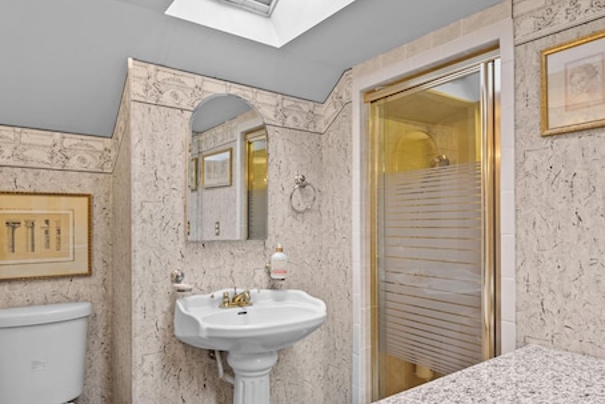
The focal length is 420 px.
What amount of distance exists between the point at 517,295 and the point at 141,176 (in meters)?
1.66

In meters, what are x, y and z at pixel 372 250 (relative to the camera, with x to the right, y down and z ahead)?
(0.38, 0.26, 2.22)

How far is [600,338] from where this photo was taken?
129 cm

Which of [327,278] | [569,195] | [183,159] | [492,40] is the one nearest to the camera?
[569,195]

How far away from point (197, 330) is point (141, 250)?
1.57 ft

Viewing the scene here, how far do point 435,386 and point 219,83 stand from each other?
174cm

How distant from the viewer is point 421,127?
2.01 meters

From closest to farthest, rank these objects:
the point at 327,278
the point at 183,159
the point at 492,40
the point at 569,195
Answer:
the point at 569,195, the point at 492,40, the point at 183,159, the point at 327,278

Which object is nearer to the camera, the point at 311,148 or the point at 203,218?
the point at 203,218

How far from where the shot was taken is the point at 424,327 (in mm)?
1939

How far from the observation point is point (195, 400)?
6.62 feet

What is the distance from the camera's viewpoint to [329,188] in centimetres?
244

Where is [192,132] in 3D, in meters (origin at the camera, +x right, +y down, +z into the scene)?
(-0.53, -0.33, 2.08)

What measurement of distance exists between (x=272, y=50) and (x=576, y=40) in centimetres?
133

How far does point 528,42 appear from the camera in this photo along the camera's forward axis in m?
1.55

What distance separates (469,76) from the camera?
70.1 inches

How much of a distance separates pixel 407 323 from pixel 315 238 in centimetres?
73

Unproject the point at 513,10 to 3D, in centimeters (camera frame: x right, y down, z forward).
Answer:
(81, -73, 160)

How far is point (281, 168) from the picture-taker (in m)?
2.34

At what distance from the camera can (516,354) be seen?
1.35 meters

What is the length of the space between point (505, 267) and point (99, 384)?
84.3 inches

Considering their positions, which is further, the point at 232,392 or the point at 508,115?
the point at 232,392
